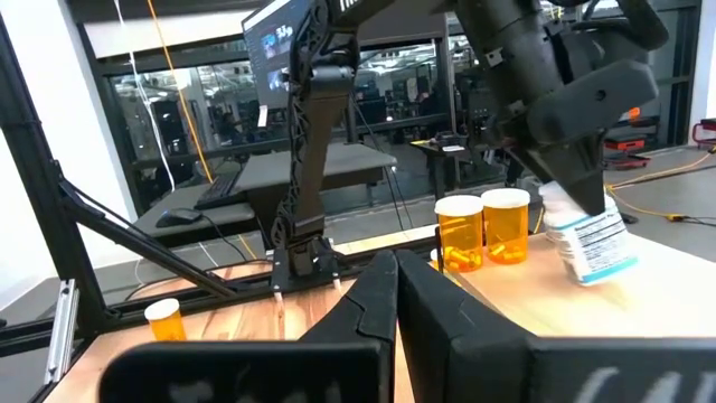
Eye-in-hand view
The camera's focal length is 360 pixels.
**In this photo, does the spot at pixel (x=92, y=187) lie less than 4.3 ft from the point the shot was taken from?**
no

**Could you estimate how far the spot at pixel (x=131, y=203) is from the camera (feet)?**
11.0

**Roughly how far is the spot at pixel (x=173, y=247) from the spot at pixel (x=166, y=97) in the actual scene (feet)?**
9.3

**Looking at this photo, what's the depth of the spot at pixel (x=668, y=188) (feet)?**
9.9

